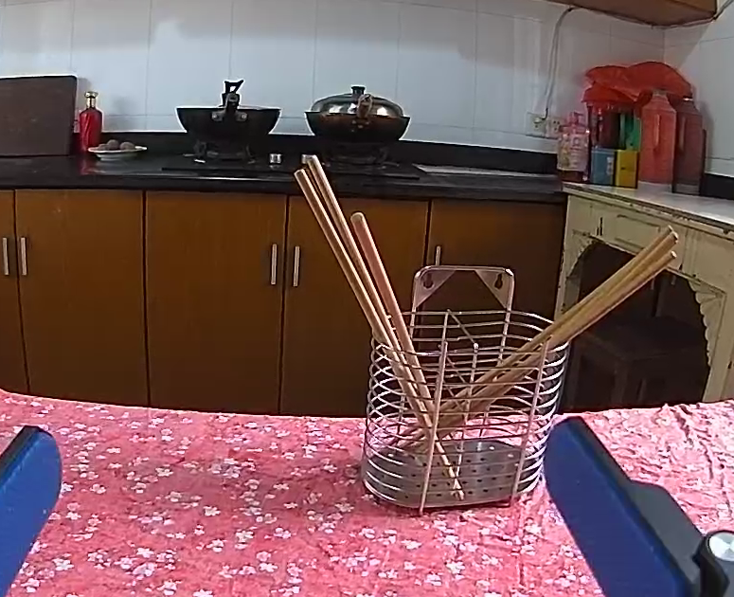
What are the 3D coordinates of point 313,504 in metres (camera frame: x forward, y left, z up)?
(0.402, 0.036, -0.148)

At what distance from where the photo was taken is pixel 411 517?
0.396 m

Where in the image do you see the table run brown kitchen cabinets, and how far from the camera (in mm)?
[116,288], 1425 mm

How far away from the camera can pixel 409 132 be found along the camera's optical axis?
1.976 meters

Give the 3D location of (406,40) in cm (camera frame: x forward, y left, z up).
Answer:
(188.7, -15.3, 88.8)

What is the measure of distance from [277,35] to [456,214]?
0.905 m

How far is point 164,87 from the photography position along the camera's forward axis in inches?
70.98

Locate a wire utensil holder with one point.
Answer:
(465, 411)

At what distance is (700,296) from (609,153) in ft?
3.701

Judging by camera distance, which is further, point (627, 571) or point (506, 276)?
point (506, 276)

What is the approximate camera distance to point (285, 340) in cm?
153.7

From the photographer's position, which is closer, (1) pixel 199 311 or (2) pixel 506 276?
(2) pixel 506 276

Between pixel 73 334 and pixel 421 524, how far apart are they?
4.399ft

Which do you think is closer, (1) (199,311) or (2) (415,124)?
(1) (199,311)

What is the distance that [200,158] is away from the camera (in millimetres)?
1643

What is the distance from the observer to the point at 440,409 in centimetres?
41.6

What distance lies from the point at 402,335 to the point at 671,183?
180.2 centimetres

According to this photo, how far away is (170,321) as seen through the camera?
4.836 feet

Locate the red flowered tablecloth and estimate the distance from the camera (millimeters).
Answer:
[211,591], 301 millimeters

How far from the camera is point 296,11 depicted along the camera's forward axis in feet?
5.920
